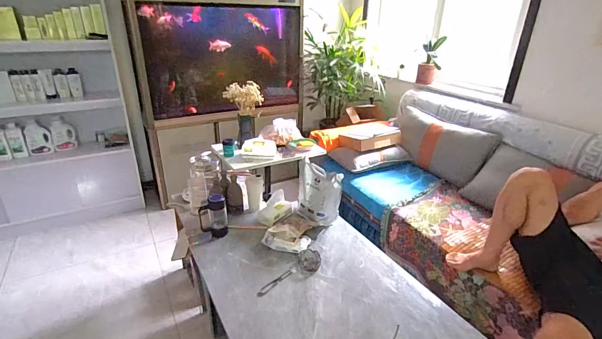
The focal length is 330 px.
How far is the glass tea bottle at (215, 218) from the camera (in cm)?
145.9
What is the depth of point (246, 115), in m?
1.595
